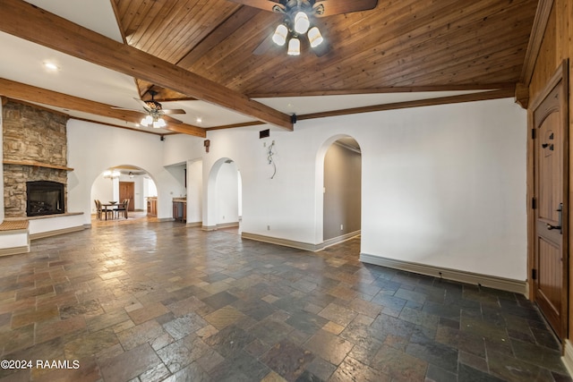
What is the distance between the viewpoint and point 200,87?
3.39 meters

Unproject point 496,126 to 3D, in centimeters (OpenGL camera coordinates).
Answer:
(282, 87, -317)

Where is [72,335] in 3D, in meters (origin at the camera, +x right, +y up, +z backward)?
(-1.89, -1.27, -2.08)

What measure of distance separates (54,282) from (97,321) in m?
1.65

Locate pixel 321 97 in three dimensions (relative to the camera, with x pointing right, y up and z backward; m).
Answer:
(0.59, 1.55, -3.92)

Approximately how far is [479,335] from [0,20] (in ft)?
16.7

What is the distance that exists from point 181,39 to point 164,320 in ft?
10.7

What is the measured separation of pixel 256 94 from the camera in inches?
158

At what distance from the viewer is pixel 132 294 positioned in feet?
9.48

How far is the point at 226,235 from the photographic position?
666 cm

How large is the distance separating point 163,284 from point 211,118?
14.0ft

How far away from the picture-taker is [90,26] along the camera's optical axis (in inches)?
95.4

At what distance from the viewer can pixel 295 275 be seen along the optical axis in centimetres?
359

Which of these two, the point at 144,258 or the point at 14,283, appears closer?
the point at 14,283

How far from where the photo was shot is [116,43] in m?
2.60

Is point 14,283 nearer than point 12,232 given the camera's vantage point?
Yes

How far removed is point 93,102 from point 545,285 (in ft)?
27.9

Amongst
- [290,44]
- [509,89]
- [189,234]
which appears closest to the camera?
[290,44]

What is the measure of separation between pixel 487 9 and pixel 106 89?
5.91 meters

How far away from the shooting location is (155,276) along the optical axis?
11.5 ft

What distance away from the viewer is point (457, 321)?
2.36 metres

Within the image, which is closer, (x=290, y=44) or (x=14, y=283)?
(x=290, y=44)

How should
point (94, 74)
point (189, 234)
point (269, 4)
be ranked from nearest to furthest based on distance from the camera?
point (269, 4)
point (94, 74)
point (189, 234)
